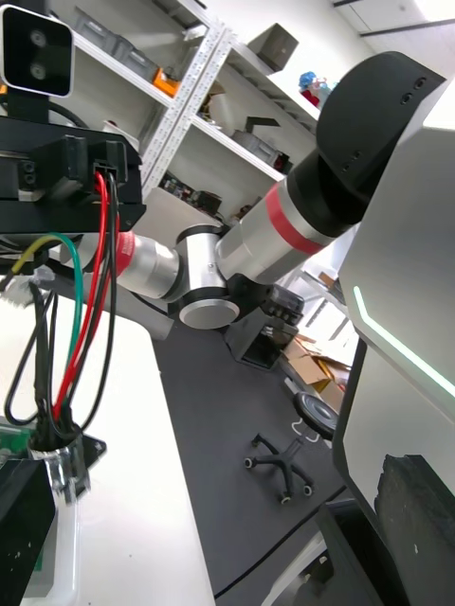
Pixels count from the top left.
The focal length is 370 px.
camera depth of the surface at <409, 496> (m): 0.087
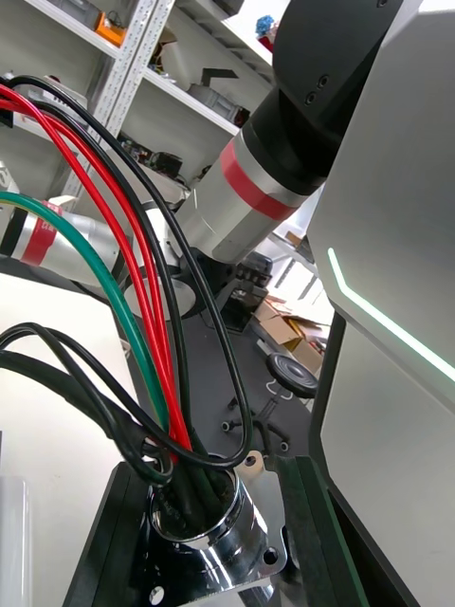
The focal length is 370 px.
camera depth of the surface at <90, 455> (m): 0.561
